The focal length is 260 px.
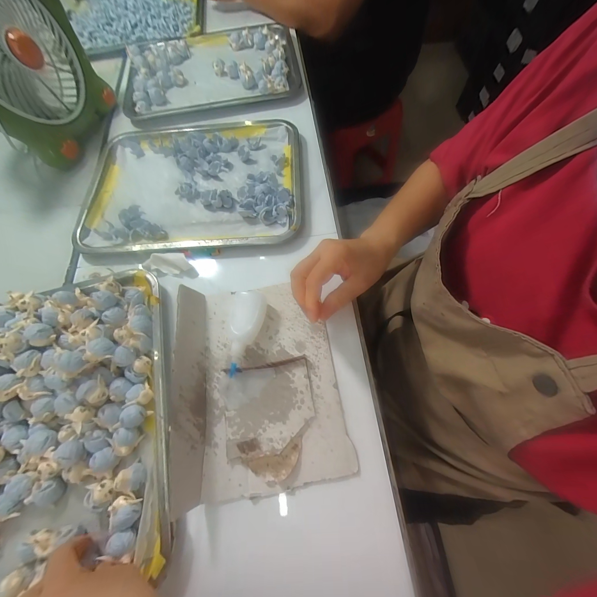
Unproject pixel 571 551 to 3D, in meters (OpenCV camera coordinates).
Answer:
(0.394, 0.365, 0.375)

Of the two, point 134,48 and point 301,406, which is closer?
point 301,406

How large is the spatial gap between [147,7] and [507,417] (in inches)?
40.67

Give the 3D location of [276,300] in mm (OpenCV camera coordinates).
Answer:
(-29, 2, 354)

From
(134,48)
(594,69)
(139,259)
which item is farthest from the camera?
(134,48)

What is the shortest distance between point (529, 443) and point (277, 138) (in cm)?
52.6

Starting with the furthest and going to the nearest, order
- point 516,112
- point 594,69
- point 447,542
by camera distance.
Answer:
point 447,542 → point 516,112 → point 594,69

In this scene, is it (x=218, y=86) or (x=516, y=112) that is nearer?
(x=516, y=112)

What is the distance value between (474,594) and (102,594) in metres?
0.489

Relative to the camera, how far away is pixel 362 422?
0.289 metres

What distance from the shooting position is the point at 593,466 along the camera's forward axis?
0.164 metres

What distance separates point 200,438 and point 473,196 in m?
0.371

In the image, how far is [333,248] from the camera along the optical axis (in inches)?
10.44

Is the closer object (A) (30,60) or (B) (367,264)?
(B) (367,264)

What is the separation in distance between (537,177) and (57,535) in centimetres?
52.3

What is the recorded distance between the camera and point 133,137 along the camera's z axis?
48.7 centimetres

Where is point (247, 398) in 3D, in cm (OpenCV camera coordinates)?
(-5.9, 11.6, 30.5)

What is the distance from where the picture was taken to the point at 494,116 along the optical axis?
9.63 inches

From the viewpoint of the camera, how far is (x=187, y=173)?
0.441m

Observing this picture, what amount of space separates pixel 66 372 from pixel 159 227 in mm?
231

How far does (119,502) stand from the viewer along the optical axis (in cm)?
26.2

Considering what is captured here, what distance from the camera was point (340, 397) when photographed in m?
0.301

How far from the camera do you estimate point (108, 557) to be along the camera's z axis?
244 millimetres
